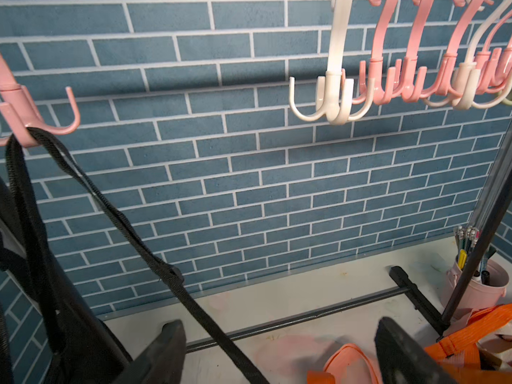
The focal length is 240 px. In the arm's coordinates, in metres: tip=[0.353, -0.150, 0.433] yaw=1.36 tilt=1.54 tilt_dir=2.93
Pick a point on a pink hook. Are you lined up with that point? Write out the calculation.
Pink hook: pixel (20, 111)
Where the gripper would land, going straight down: below the picture
Offset right in the picture ≈ -0.185 m
Offset up in the picture ≈ 0.116 m
Picture right, in the arm's axes = (cos(yaw), sin(yaw)) = (cos(1.36), sin(1.36)) = (0.209, 0.978)
Picture up, in the arm's axes = (-sin(yaw), cos(yaw)) = (-0.978, 0.209)
Move = offset right * picture right + offset up * picture up = -0.185 * (0.209, 0.978) + 0.116 * (-0.978, 0.209) = (-0.152, -0.157) m
New position = tip + move = (0.353, -0.150) + (-0.152, -0.157) = (0.201, -0.307) m
Distance to move = sqrt((-0.152)^2 + (-0.157)^2) = 0.219 m
Lined up (within 0.02 m)? 0.219 >= 0.02, so no
